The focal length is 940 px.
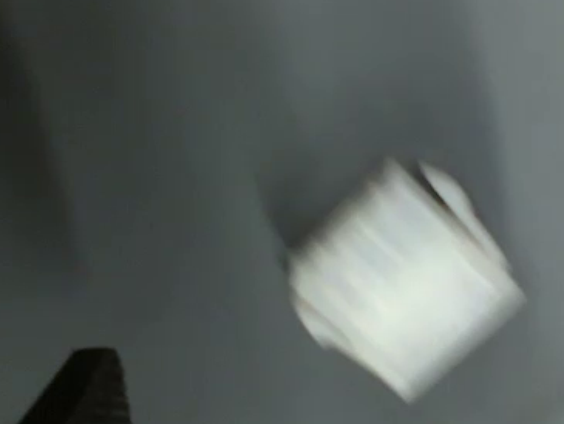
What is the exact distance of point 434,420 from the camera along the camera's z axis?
149 mm

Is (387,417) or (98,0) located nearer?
(98,0)

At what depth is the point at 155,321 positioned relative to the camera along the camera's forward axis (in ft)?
0.465

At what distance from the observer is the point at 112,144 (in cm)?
13.1

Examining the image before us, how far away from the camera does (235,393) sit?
147 millimetres

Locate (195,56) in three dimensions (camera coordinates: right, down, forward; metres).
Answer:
(-0.012, -0.021, 0.127)

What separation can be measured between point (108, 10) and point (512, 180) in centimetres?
6.0

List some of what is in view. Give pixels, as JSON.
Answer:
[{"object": "terminal", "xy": [402, 282]}]

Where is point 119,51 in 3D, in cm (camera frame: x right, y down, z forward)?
(-2.2, -2.2, 12.6)

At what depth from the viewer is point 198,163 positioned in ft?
0.435

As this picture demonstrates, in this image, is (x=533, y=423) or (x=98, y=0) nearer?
(x=98, y=0)

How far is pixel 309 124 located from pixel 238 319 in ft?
0.105

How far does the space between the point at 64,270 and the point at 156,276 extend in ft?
0.044

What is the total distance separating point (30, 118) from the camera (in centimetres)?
13.0

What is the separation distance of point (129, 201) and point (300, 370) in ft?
0.122

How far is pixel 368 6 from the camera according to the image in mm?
125

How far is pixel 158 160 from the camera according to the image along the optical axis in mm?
132
